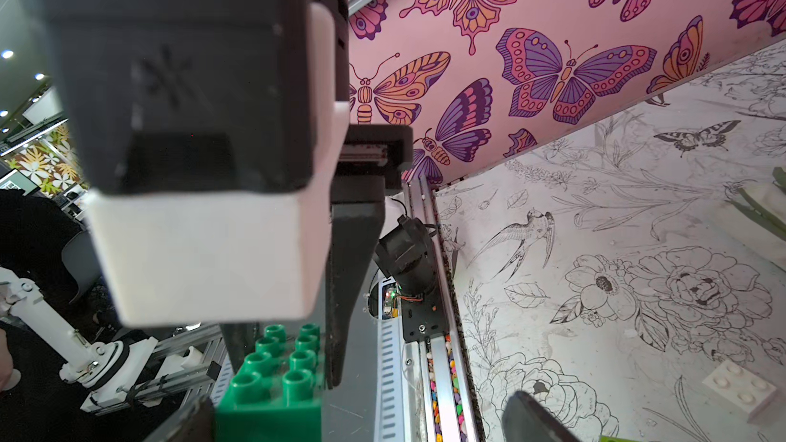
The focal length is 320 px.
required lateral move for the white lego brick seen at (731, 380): right
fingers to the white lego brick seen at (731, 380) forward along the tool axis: 0.14 metres
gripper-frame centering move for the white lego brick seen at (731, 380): 0.33 metres right / 0.15 metres down
